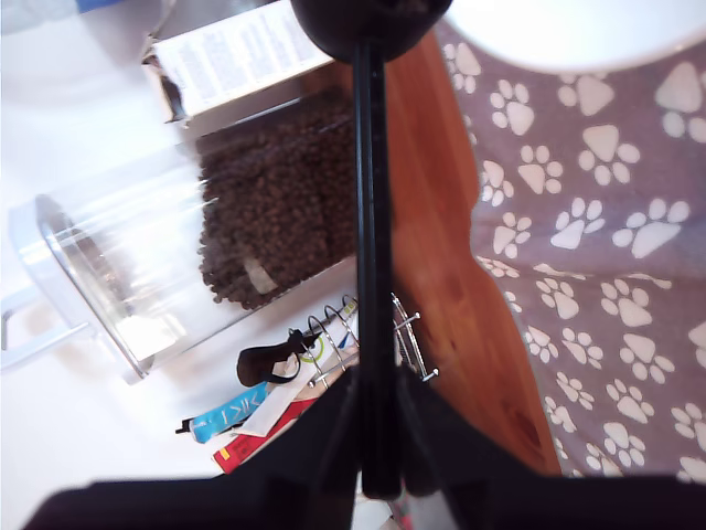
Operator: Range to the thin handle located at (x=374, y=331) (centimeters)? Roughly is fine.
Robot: roughly 12 cm
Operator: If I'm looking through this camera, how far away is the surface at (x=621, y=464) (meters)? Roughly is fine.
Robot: roughly 0.36 m
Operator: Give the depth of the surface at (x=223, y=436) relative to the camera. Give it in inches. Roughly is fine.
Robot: roughly 18 in
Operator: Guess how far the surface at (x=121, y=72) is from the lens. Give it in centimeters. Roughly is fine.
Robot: roughly 46 cm
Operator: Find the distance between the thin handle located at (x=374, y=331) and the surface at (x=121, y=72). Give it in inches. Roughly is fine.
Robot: roughly 18 in
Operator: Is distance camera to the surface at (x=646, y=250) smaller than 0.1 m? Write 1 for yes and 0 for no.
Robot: 0
